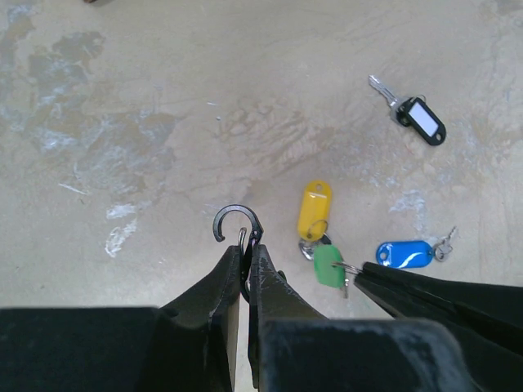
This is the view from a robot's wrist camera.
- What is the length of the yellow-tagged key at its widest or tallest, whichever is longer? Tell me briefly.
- About 4.9 centimetres.
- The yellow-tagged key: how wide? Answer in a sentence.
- My estimate is 2.3 centimetres.
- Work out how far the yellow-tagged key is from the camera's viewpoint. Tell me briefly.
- About 25.0 centimetres.
